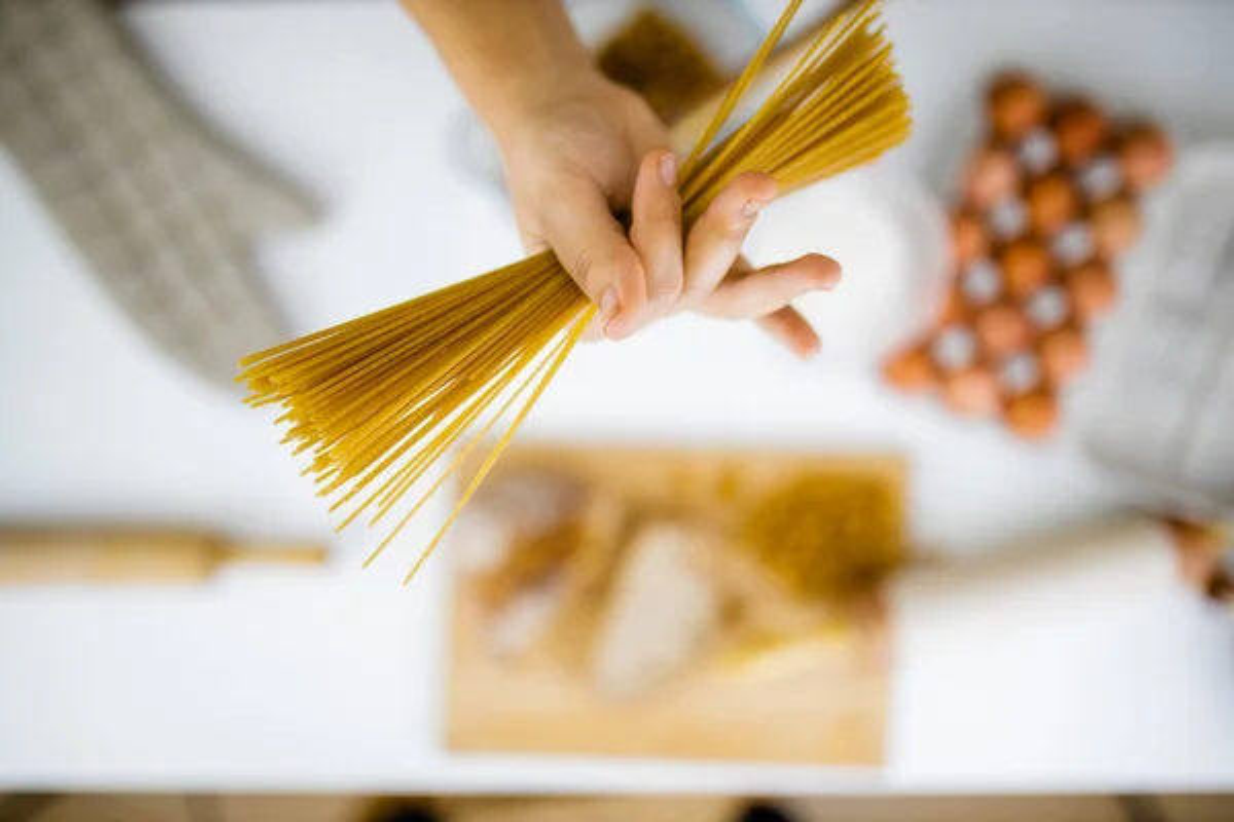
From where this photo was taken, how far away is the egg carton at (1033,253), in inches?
31.0 inches.
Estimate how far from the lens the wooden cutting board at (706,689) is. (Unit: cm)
85.2 centimetres.
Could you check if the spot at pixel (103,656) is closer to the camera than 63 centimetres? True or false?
False.
